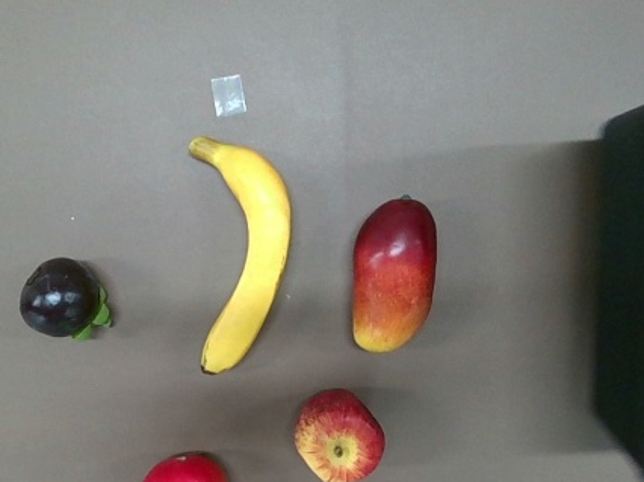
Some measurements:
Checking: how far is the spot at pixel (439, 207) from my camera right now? 489mm.
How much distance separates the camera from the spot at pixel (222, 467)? 498mm.
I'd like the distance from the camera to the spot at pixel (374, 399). 501mm.
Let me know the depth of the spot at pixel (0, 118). 460mm.
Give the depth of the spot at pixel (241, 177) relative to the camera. 450mm.
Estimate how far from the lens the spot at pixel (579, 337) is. 506mm.
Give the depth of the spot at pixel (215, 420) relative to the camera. 495mm.
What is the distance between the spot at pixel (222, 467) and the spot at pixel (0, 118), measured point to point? 349mm.
